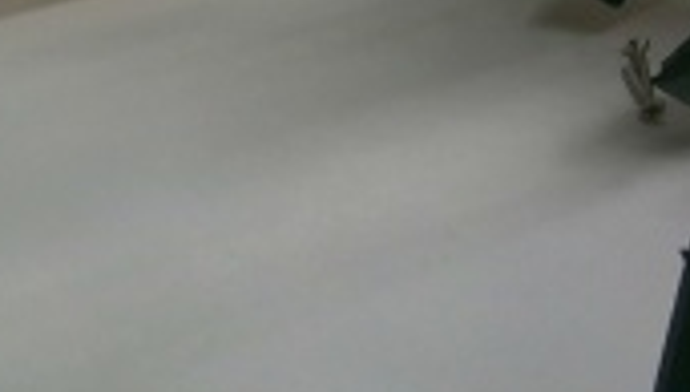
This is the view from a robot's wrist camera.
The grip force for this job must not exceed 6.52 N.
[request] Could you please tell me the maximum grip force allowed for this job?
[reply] The maximum grip force allowed is 6.52 N.
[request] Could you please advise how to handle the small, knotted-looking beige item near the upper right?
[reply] Grasp it gently and slowly, as it looks thin and could be delicate.
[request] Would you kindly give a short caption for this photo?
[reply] Mostly bare pale surface with dark edges
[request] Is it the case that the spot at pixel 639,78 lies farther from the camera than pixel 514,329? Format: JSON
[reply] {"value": true}
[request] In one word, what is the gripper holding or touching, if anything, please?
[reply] Nothing
